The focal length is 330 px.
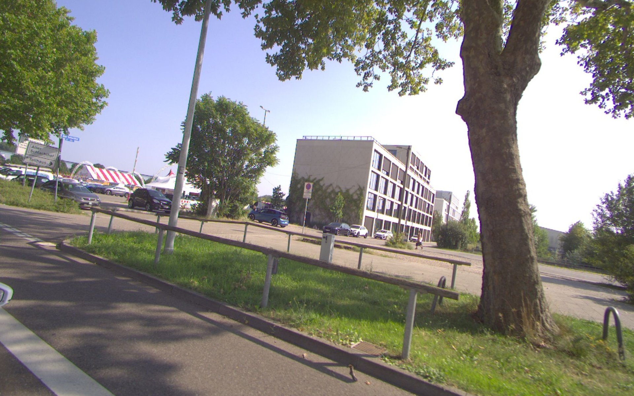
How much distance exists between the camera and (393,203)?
2477 inches

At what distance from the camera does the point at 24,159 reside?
15.2m

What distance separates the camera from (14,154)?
15.0 meters

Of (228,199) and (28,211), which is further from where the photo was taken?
(228,199)

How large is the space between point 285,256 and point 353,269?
75.2 inches

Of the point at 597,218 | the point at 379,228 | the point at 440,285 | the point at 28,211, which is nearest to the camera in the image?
the point at 440,285

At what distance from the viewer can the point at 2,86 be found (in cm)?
2061

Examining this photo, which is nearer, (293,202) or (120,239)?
(120,239)

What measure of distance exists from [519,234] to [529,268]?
49 cm

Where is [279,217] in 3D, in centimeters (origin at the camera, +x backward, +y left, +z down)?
(-3115, 376, 102)

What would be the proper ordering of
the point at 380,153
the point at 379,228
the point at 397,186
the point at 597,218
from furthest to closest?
1. the point at 397,186
2. the point at 379,228
3. the point at 380,153
4. the point at 597,218

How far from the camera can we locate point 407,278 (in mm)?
8914

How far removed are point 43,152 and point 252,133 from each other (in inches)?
514

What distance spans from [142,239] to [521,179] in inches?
324

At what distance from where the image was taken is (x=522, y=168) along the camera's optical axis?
521 cm

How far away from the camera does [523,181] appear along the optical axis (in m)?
5.08

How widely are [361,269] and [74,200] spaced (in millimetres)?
17244

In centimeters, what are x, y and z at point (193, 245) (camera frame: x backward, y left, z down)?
(-836, 321, 94)

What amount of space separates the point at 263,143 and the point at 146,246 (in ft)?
67.3

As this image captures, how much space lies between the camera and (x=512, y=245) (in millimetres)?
4926

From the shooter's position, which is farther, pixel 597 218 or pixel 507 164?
pixel 597 218

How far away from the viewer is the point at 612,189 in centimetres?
2281

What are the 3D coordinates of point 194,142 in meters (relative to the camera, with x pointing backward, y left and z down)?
(-24.84, 9.40, -4.72)
